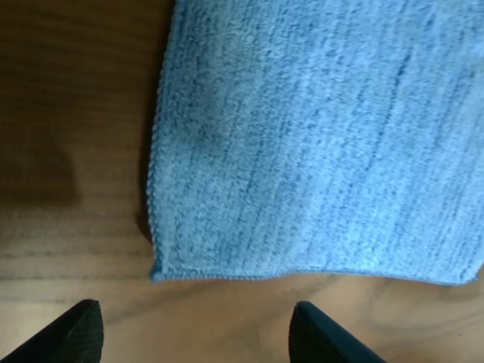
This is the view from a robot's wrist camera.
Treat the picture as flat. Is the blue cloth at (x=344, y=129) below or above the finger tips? The blue cloth at (x=344, y=129) appears above the finger tips in the picture.
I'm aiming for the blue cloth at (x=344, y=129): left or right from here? My answer: right.
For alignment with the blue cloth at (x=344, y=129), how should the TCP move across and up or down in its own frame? It's 7.4 centimetres to the right and 2.6 centimetres up.
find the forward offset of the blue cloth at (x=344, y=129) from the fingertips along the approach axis 9.5 centimetres more.
